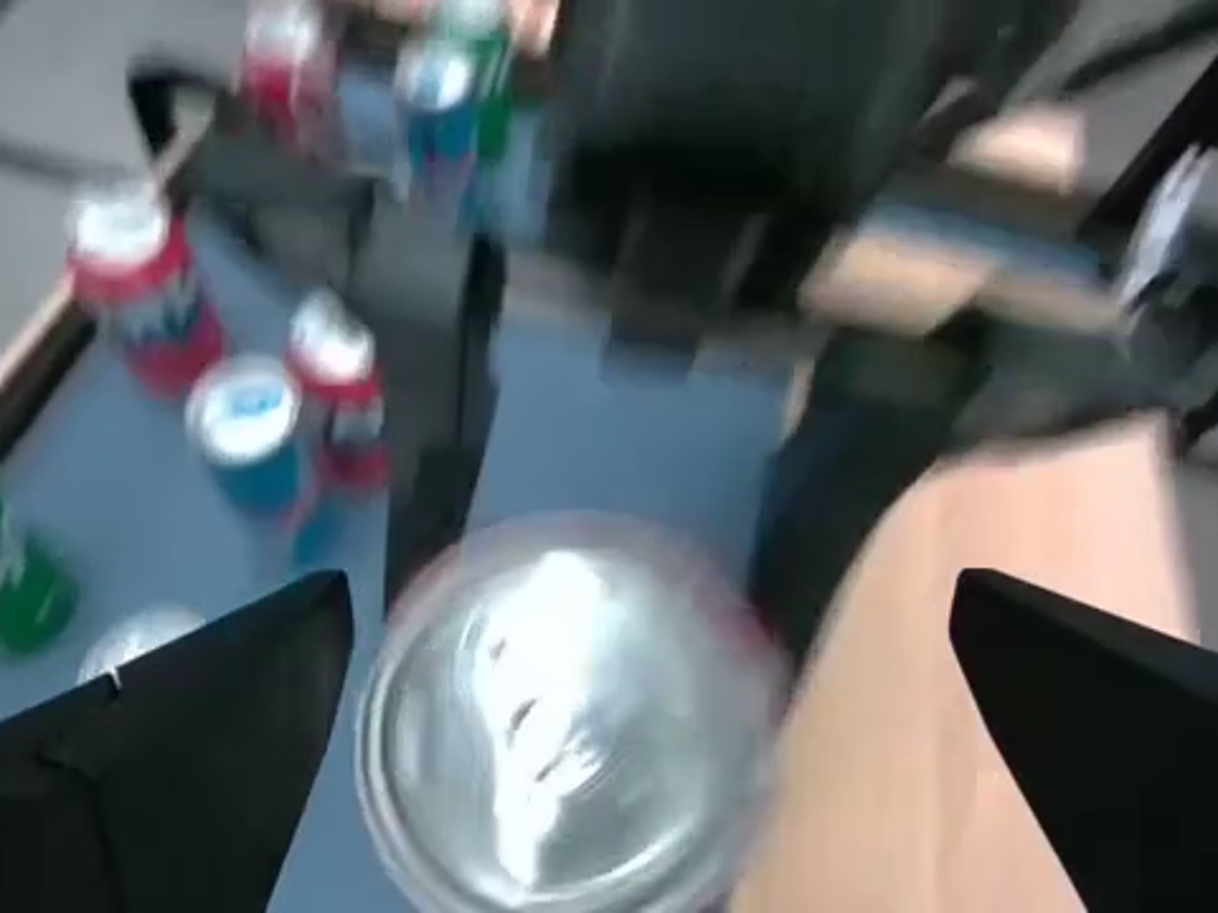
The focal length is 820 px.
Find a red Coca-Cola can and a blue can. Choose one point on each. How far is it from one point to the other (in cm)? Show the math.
Red Coca-Cola can: pixel (303, 112), depth ≈ 57.3 cm
Blue can: pixel (437, 74), depth ≈ 52.6 cm
Difference in the image plane ≈ 10.3 cm
Depth difference = 57.3 − 52.6 = 4.7 cm
Distance = √(difference in the image plane² + depth difference²) = √(10.3² + 4.7²) = 11.3 cm
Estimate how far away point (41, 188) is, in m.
1.668
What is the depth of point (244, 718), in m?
0.079
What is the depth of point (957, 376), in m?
0.160
